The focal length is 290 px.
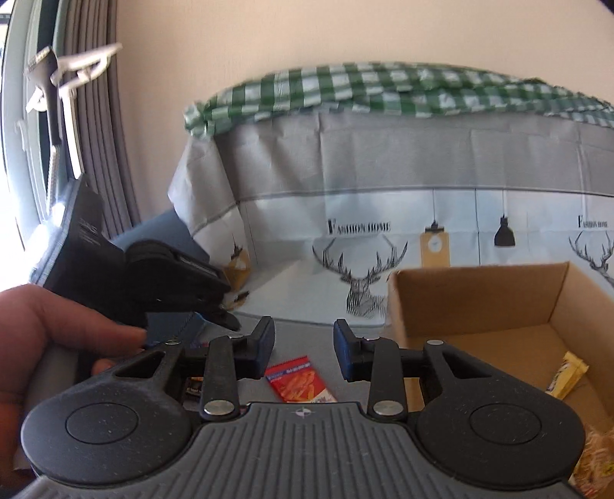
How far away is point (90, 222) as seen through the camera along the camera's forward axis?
0.472 feet

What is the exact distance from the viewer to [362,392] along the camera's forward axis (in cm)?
31.2

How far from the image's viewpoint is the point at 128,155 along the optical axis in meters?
0.810

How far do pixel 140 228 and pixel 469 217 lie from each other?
63.3 cm

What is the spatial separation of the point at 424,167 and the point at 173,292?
0.506 m

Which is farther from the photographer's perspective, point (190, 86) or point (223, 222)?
point (190, 86)

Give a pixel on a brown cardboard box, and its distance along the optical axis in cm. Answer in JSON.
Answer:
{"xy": [476, 296], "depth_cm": 31.2}

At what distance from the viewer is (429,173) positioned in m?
0.513

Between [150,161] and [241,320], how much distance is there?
0.680 m

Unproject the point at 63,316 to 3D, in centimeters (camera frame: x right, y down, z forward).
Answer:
(-11.8, 2.9, 10.2)

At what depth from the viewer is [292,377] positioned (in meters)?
0.333

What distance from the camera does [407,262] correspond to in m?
0.544

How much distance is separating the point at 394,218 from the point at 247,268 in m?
0.309

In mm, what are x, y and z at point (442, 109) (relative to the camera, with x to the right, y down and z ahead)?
(272, -291, 465)

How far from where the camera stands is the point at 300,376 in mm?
336

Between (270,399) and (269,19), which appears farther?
(269,19)

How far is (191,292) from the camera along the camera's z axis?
0.198 m

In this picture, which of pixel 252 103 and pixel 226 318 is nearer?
pixel 226 318
